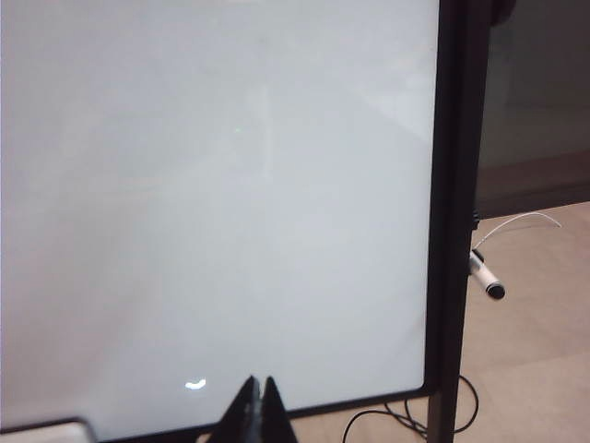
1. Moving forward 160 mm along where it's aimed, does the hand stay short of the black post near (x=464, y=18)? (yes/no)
Yes.
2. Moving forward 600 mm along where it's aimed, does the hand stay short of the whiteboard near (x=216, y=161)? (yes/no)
No.
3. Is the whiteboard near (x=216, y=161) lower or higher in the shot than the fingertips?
Higher.
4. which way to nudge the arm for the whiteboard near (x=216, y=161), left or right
Left.
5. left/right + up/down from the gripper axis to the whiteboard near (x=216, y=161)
Left by 71 mm, down by 67 mm.
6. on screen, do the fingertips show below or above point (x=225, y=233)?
Below.
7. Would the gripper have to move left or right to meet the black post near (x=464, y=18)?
Right.
